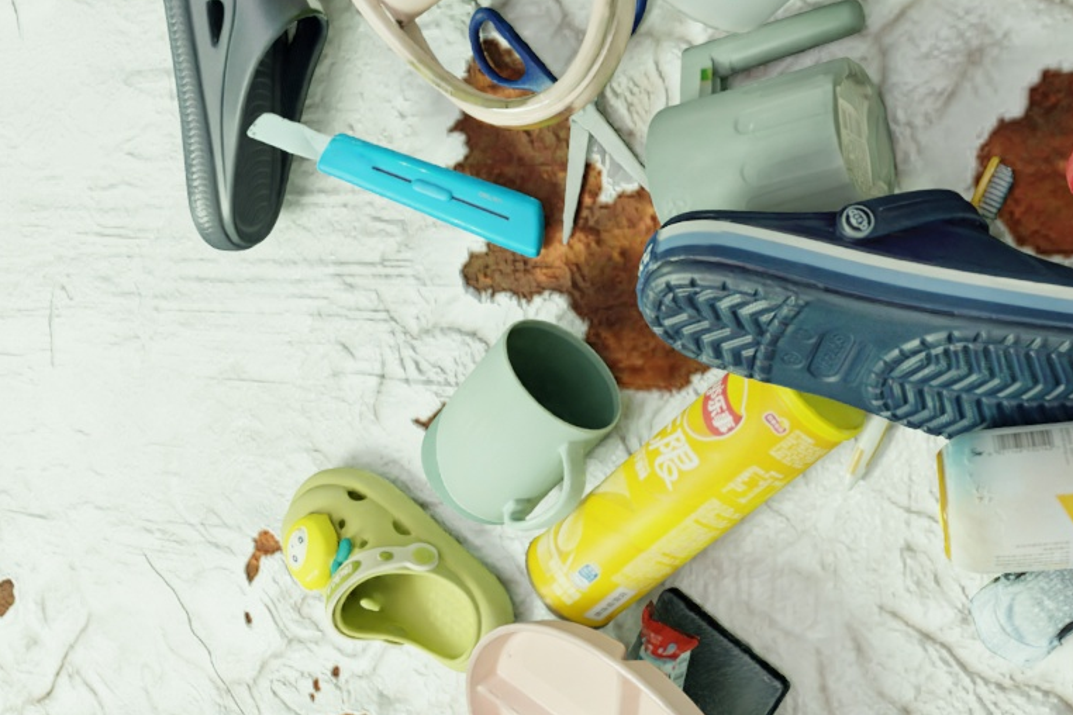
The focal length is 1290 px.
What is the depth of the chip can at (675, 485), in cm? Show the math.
Edge pixels: (544, 604), (821, 397)
Physical span across the view ≈ 19.4 cm
Span in the image = sqrt((821 - 544)^2 + (604 - 397)^2) = 346 px
Distance = focal length * physical span / span in the image = 1290 * 19.4 / 346 = 72.3 cm
